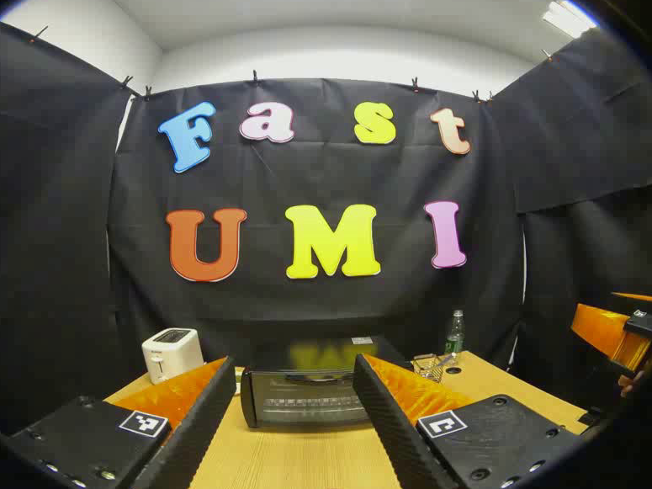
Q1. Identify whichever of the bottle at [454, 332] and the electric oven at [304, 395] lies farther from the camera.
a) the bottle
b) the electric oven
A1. a) the bottle

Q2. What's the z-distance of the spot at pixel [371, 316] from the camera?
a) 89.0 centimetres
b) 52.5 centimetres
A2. a) 89.0 centimetres

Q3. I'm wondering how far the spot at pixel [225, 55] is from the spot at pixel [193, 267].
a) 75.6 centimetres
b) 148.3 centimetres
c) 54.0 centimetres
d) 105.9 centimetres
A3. b) 148.3 centimetres

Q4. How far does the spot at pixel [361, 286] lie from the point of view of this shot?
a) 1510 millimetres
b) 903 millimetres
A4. b) 903 millimetres

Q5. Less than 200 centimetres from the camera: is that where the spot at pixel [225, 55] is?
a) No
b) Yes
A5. b) Yes

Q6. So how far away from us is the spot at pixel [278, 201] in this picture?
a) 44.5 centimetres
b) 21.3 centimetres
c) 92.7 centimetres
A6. c) 92.7 centimetres

